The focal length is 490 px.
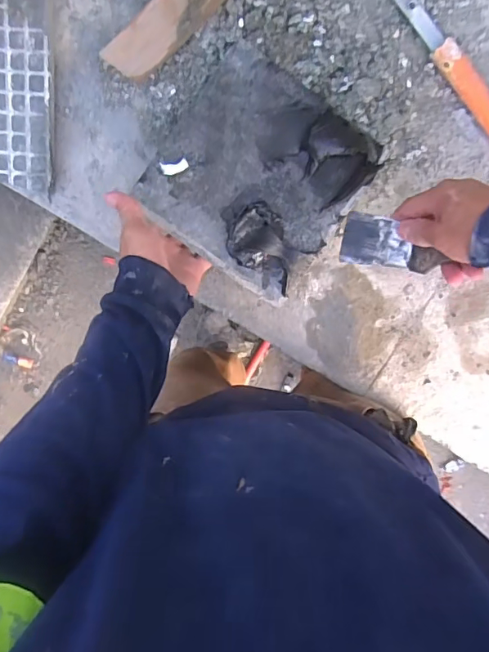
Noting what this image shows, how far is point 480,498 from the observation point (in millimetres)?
1301

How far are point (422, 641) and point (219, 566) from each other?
0.10 m

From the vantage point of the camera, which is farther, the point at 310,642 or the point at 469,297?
the point at 469,297

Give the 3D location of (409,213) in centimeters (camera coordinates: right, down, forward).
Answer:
(15.0, -10.2, 44.9)

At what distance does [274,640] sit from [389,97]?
50.4 cm

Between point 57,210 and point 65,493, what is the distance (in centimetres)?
35.5

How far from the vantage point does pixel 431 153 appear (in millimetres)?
530

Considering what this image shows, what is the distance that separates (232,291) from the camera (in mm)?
563

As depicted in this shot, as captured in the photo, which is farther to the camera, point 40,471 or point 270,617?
point 40,471

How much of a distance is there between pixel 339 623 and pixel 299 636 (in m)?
0.02

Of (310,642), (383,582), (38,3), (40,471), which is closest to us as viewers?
(310,642)

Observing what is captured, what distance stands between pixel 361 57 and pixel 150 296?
0.34 meters

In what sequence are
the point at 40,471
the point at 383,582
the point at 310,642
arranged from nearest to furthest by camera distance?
the point at 310,642 → the point at 383,582 → the point at 40,471

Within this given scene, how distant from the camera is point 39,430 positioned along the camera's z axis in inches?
14.05

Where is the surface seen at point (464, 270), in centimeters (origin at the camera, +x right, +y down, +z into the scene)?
(19.8, -5.0, 44.5)

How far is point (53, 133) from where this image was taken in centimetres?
55.2

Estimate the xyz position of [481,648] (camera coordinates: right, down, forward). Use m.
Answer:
(0.105, 0.143, 0.218)

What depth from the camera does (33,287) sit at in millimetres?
1283

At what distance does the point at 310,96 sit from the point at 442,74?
13.7 cm

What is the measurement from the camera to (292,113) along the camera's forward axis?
1.666 ft

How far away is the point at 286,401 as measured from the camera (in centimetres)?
51.6

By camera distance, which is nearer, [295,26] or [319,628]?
[319,628]

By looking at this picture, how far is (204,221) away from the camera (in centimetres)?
51.1
